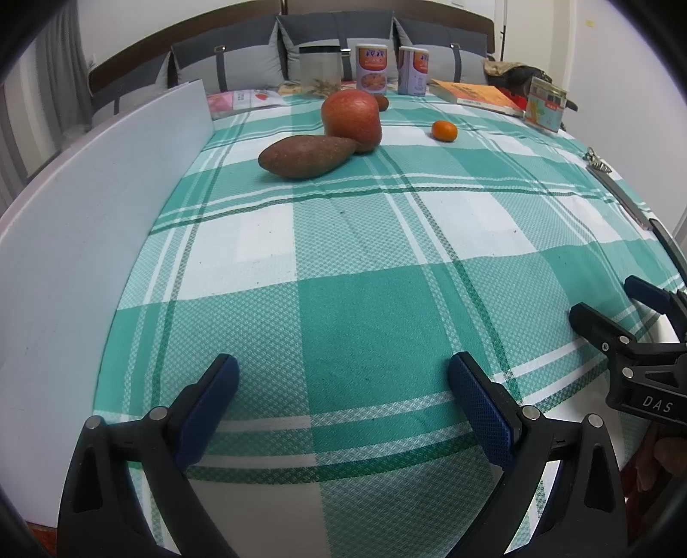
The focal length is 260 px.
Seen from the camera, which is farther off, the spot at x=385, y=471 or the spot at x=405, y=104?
The spot at x=405, y=104.
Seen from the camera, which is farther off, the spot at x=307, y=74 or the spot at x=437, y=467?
The spot at x=307, y=74.
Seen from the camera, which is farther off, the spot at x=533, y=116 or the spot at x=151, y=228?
The spot at x=533, y=116.
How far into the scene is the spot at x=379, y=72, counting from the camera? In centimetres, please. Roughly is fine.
40 cm.
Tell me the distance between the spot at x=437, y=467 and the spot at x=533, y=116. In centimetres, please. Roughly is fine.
65 cm.
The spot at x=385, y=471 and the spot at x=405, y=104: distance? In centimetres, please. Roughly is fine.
52 cm.
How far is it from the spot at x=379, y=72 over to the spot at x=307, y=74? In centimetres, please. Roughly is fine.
14 cm.
